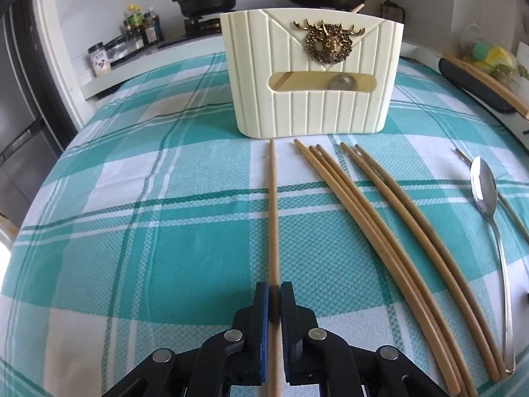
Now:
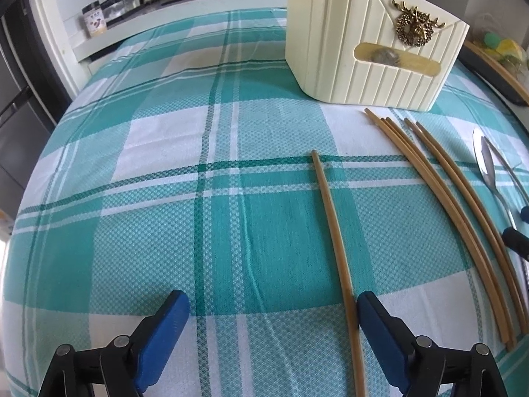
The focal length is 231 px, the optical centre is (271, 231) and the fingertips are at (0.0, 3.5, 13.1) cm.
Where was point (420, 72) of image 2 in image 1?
[352, 90]
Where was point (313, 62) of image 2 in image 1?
[238, 101]
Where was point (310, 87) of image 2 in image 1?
[241, 125]
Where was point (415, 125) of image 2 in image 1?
[353, 149]
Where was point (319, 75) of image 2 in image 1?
[244, 113]
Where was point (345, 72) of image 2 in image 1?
[265, 106]
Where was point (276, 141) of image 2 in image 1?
[197, 180]
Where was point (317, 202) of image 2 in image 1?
[213, 233]
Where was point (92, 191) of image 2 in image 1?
[68, 219]
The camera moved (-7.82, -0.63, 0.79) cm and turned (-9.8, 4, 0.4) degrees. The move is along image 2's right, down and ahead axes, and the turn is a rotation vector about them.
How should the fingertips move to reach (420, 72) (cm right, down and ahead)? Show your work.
Match in image 1: (352, 90)
Lens distortion: too large to triangulate
Estimated depth ≈ 14.2 cm
Right of the camera ≈ 13.8 cm
Down from the camera ≈ -14.7 cm
Offset = (right, down, depth) - fingertips = (13.8, -14.7, 14.2) - (0.0, 3.5, 13.1) = (13.8, -18.2, 1.1) cm
Would closing now pinch that exact spot? no
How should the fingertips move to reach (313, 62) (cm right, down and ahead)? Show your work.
Match in image 1: (238, 101)
Lens distortion: too large to triangulate
Estimated depth ≈ 15.2 cm
Right of the camera ≈ 3.5 cm
Down from the camera ≈ -13.9 cm
Offset = (right, down, depth) - fingertips = (3.5, -13.9, 15.2) - (0.0, 3.5, 13.1) = (3.5, -17.4, 2.1) cm
Would closing now pinch that exact spot? no
